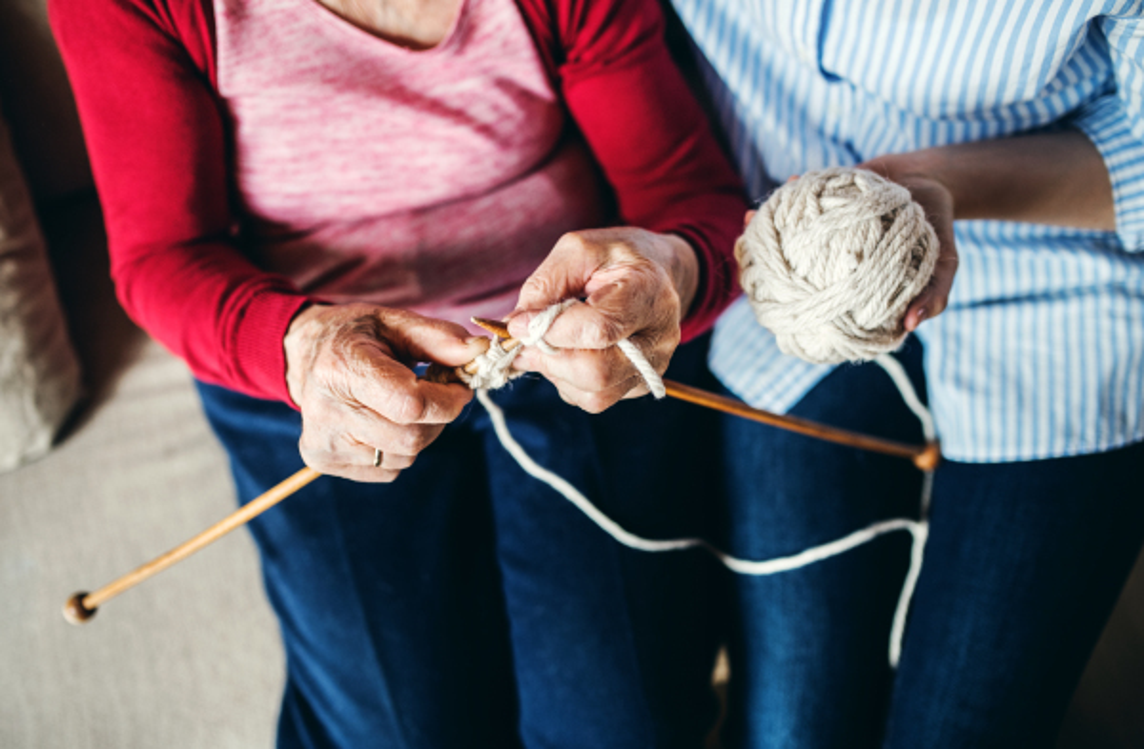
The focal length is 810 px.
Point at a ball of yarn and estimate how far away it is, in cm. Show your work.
Location: (837, 263)
Endpoints: (778, 345), (895, 183)
Span in the image = √((895 − 778)² + (345 − 183)²) = 200 px
Actual span ≈ 11.0 cm
Depth = focal length × actual span ÷ span in the image = 810 × 11.0 ÷ 200 = 44.5 cm
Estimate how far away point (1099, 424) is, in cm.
55.5
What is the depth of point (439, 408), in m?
0.418
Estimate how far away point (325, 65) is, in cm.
51.7
